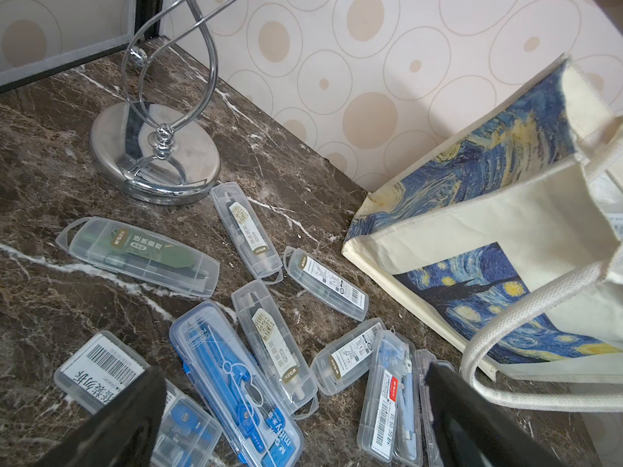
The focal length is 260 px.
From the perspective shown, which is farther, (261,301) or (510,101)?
(510,101)

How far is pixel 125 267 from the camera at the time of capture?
0.228 m

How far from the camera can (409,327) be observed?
0.432 meters

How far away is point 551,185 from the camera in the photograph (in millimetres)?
226

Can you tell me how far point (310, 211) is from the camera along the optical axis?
43.5 centimetres

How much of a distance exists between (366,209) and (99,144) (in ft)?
1.293

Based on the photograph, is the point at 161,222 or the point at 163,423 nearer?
the point at 163,423

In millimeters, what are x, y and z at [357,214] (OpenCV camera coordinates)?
(82, -33, 480)

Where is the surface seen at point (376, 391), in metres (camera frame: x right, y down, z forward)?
(0.073, 0.168, 0.302)

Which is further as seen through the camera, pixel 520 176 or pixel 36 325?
pixel 520 176

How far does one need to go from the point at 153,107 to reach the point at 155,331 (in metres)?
0.263

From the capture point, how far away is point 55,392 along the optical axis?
0.176 meters

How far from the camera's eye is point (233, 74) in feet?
1.669

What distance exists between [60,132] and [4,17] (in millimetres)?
142

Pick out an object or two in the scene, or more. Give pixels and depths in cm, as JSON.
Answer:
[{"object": "tabletop", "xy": [5, 282], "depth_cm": 18.6}]

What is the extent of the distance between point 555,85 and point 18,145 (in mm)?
506

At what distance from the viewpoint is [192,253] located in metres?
0.265

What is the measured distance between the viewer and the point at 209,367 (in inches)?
8.91
